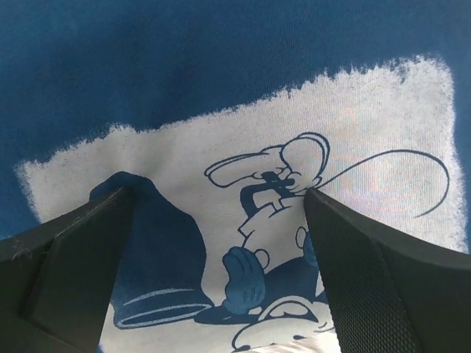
Operator: how much further does the gripper need to advance to be level with the cloth near 222,84
[1] 0.8 cm
[2] 1.3 cm
[3] 0.4 cm
[4] 2.4 cm
Robot: [4]
Operator: The gripper needs to line up with the cloth near 222,84; what side-to-side move does that take?
Robot: 0.3 cm right
